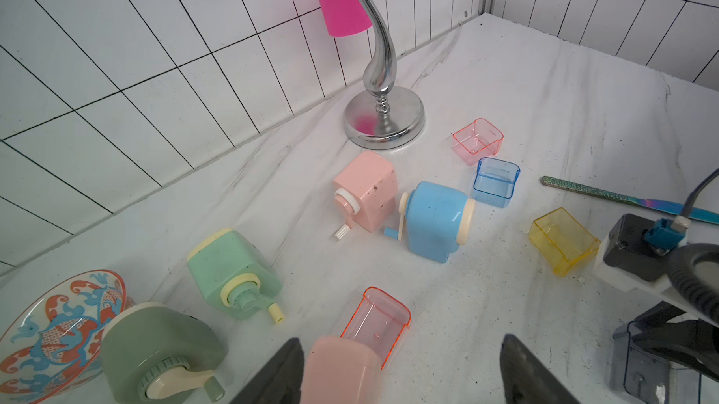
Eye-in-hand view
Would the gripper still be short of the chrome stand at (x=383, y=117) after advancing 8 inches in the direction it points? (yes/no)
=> Yes.
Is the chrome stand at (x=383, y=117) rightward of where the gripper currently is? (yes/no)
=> No.
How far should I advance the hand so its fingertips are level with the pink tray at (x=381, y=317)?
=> 14.2 centimeters.
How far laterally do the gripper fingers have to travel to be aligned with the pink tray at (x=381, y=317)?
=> 1.0 centimeters left.
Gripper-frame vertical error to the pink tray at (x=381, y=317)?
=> 15.5 centimeters down.
